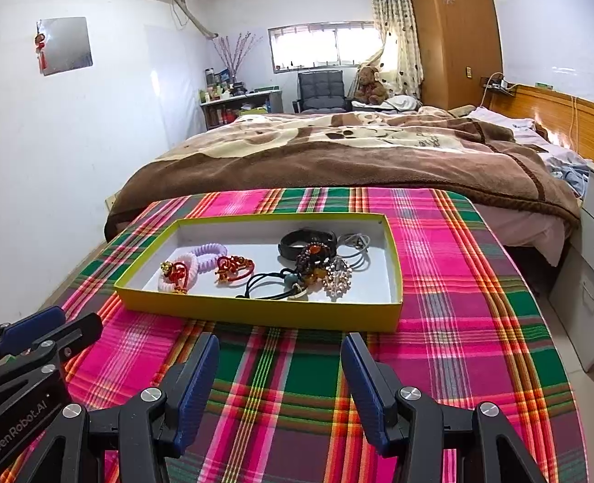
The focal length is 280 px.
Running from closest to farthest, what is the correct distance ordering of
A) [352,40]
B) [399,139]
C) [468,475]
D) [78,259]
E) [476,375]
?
1. [468,475]
2. [476,375]
3. [399,139]
4. [78,259]
5. [352,40]

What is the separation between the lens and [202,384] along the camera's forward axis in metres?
0.087

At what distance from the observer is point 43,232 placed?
39.71 inches

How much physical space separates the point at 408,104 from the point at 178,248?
2.650 meters

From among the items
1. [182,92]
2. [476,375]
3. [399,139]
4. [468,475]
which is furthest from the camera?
[182,92]

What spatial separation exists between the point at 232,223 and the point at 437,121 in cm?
129.5

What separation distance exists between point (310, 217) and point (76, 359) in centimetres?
31.4

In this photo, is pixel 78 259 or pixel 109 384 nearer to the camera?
pixel 109 384

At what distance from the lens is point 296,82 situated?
2.672 metres

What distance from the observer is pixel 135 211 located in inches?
33.61

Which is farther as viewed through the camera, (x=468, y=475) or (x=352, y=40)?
(x=352, y=40)

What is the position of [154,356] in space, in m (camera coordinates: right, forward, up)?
(-0.125, 0.210, -0.100)

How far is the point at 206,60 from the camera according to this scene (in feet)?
8.220

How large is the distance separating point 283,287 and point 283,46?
3.106 m

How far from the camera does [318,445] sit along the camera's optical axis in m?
0.142

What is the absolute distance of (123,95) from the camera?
4.883 ft

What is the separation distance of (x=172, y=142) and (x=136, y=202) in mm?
1540

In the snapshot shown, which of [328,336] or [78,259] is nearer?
[328,336]

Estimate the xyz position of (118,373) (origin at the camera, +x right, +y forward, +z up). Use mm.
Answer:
(-159, 193, -115)

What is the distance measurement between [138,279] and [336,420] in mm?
262

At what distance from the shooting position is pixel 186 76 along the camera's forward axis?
2.199 m

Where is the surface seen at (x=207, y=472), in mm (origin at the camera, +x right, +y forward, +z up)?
(-54, 125, -144)

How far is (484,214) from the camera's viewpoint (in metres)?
0.686
